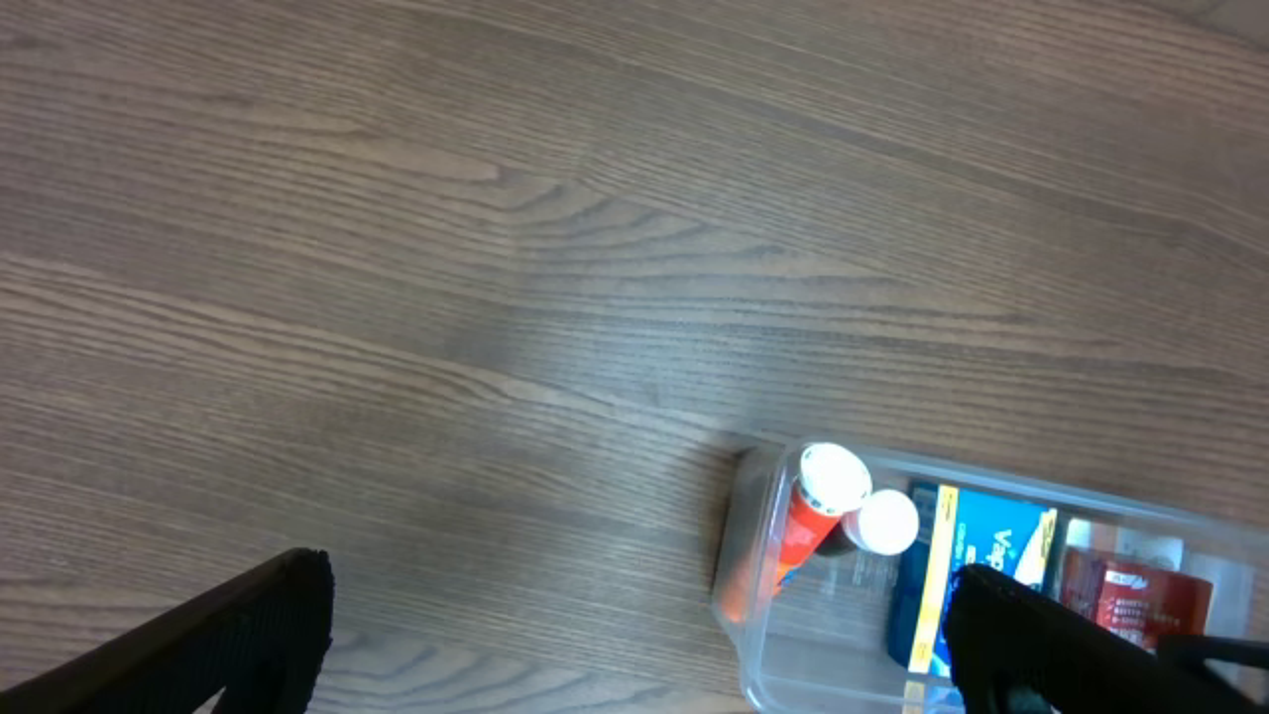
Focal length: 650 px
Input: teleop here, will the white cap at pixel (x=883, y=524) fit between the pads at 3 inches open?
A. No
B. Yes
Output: B.
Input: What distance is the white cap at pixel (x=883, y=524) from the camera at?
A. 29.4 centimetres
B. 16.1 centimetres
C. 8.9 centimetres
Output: A.
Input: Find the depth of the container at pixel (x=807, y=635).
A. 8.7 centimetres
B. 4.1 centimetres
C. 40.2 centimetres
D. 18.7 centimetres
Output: C.
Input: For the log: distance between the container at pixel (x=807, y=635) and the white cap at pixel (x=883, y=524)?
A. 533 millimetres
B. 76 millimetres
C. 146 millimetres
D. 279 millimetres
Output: C.
